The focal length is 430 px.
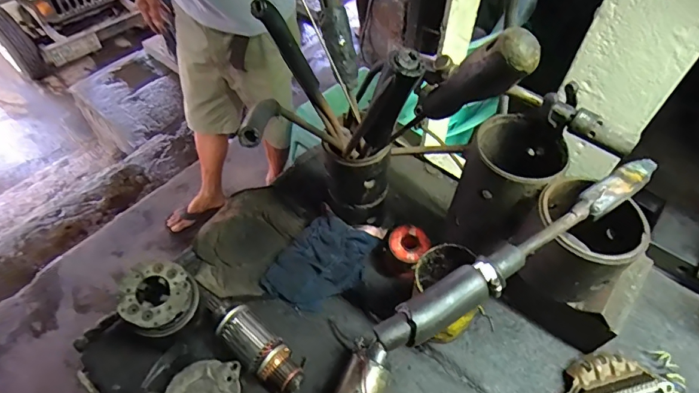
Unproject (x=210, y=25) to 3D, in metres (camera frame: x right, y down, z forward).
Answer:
(-0.324, -0.398, 1.009)

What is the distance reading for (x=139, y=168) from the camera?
2108 mm

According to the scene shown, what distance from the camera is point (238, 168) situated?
72.52 inches

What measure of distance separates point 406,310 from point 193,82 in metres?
1.045

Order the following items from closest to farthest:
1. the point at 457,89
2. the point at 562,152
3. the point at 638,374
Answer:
the point at 457,89 → the point at 562,152 → the point at 638,374

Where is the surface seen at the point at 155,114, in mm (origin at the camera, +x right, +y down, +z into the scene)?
(-1086, -455, 2413)

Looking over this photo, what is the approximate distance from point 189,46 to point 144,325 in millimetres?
839

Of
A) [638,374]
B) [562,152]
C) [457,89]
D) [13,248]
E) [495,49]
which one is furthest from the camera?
[13,248]

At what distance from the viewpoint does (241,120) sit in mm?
1349

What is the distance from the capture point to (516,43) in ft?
0.769

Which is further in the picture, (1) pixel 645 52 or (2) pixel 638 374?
(1) pixel 645 52

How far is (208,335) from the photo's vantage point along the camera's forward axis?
547 millimetres

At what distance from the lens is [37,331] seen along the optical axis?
135.7cm

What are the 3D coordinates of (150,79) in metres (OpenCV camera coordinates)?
(-1.155, -0.682, 2.514)

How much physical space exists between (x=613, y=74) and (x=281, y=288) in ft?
1.758

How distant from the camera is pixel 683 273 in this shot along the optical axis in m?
0.779

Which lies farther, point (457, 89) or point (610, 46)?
point (610, 46)

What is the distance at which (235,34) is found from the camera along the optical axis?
0.996 metres

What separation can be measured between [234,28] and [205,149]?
52.1cm

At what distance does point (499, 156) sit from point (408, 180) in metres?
0.200

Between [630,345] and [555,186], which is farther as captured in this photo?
[630,345]

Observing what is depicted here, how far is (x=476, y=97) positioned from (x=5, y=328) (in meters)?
1.688

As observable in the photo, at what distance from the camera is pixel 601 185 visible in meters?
0.356
